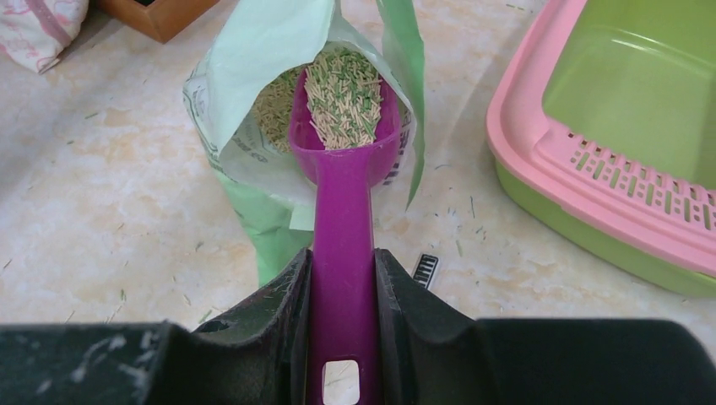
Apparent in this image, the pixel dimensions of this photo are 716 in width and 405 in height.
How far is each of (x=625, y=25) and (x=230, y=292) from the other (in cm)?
57.1

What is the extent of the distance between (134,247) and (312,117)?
0.269 m

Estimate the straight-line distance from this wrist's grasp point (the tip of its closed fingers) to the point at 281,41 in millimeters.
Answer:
112

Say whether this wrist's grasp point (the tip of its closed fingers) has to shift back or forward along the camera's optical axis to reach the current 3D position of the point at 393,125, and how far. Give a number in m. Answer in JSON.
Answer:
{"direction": "forward", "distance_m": 0.028}

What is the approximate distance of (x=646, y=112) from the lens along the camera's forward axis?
427 mm

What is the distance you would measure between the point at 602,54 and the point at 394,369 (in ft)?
1.800

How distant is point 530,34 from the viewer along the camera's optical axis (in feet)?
1.210

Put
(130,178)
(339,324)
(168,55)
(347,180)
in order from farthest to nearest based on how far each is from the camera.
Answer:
(168,55) > (130,178) > (347,180) > (339,324)

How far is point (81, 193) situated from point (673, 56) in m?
0.716

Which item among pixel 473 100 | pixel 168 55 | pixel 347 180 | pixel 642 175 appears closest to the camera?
pixel 347 180

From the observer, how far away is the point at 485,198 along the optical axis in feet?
1.242

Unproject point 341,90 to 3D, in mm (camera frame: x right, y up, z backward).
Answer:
(-9, 58, -187)

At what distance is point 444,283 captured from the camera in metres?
0.339

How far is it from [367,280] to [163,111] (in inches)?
15.84

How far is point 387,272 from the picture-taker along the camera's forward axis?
113 millimetres

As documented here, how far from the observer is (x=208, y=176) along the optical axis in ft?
1.267

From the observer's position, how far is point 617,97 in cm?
43.6

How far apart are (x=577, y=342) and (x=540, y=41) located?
0.367 m

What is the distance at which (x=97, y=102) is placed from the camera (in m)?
0.431

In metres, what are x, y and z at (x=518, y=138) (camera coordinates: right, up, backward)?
(0.132, 0.054, -0.298)

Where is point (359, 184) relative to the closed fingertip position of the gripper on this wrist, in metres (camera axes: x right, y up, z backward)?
(0.004, 0.029, -0.002)

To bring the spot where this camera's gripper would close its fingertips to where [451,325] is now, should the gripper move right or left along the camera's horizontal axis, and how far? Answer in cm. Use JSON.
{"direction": "right", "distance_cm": 2.3}

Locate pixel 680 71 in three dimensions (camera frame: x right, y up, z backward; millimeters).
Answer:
(406, 168, -454)

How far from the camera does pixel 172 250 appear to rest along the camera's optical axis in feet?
1.147

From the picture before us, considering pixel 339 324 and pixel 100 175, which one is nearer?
pixel 339 324

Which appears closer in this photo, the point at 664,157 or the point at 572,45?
the point at 664,157

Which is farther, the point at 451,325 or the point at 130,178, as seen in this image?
the point at 130,178
